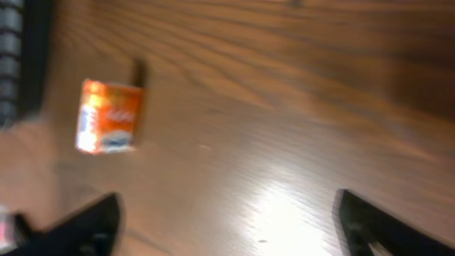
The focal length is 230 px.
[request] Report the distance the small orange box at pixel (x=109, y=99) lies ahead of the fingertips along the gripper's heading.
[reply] 6.0 in
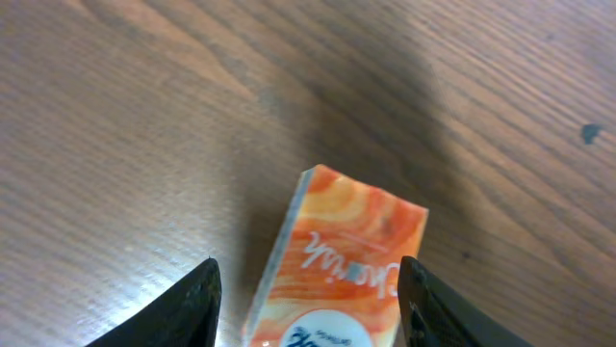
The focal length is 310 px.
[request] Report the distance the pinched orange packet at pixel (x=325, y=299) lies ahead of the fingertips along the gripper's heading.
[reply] 0.4 in
